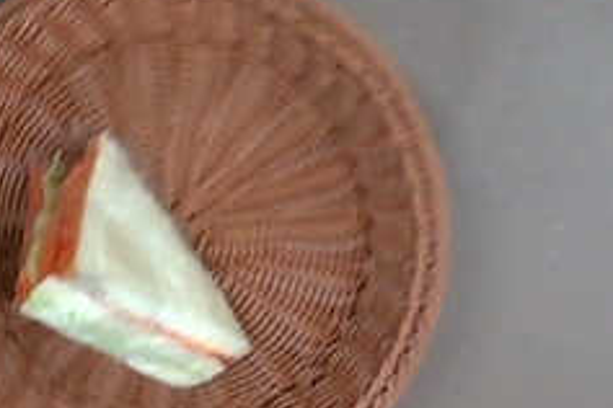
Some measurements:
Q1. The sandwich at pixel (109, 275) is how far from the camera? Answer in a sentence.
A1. Seen from the camera, the sandwich at pixel (109, 275) lies at a depth of 18.1 in.

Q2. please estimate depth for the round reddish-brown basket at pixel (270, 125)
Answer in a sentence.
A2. The estimated depth of the round reddish-brown basket at pixel (270, 125) from the camera is 21.1 in.

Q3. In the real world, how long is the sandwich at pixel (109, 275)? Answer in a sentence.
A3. The true length of the sandwich at pixel (109, 275), not its pixel size, is 5.4 in.

